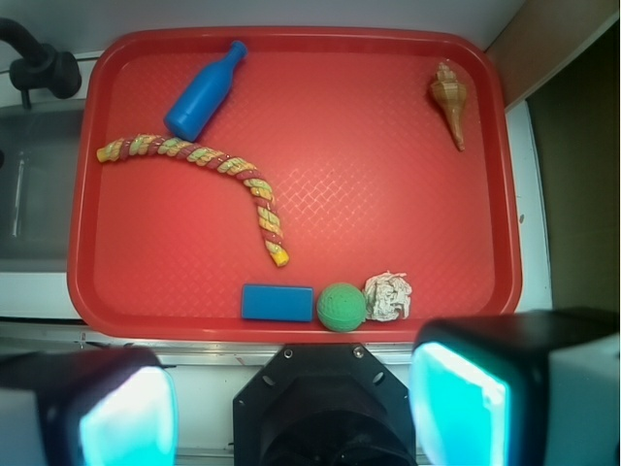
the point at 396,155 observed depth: 338 mm
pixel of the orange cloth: can't see any orange cloth
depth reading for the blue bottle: 313 mm
